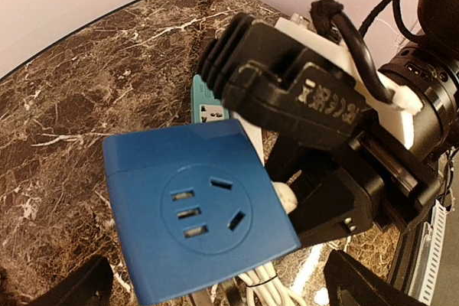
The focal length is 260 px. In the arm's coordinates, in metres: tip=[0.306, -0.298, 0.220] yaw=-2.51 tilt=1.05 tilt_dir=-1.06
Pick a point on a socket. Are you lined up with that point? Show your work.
Socket: pixel (197, 216)
Spot straight below the gripper: (219, 271)
Gap right in the picture: about -0.012 m
Gap up in the picture: about 0.015 m
Picture right, in the arm's axes = (cos(yaw), sin(yaw)) = (cos(-2.51), sin(-2.51)) = (-0.807, -0.590)
Picture up, in the arm's axes = (-sin(yaw), cos(yaw)) = (0.590, -0.807)
Move = gap right * picture right + gap up * picture up = -0.012 * (-0.807, -0.590) + 0.015 * (0.590, -0.807) = (0.019, -0.005) m
Target = tip + move = (0.306, -0.298) + (0.019, -0.005) = (0.325, -0.303) m
Length of the move = sqrt(0.019^2 + (-0.005)^2) = 0.01965 m
Lined up (within 0.02 m)? 0.01965 < 0.02, so yes
